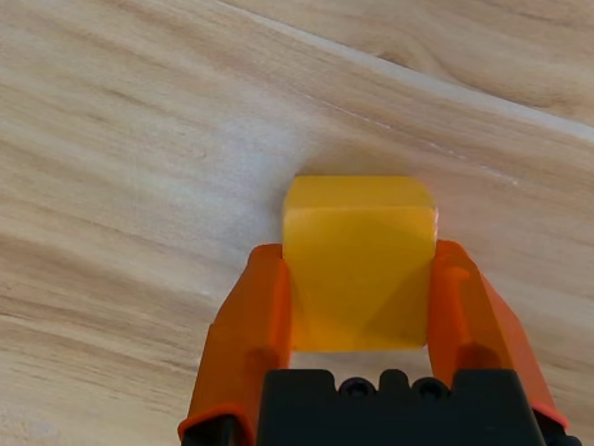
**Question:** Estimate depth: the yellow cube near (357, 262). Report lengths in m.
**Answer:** 0.130

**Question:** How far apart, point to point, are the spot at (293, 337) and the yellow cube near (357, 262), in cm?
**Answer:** 2.9

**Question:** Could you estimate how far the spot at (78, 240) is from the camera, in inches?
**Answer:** 6.8

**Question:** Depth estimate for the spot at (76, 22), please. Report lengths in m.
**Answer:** 0.153

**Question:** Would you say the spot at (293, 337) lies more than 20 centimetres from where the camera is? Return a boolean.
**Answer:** False

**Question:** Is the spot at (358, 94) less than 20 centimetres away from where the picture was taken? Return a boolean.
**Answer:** True

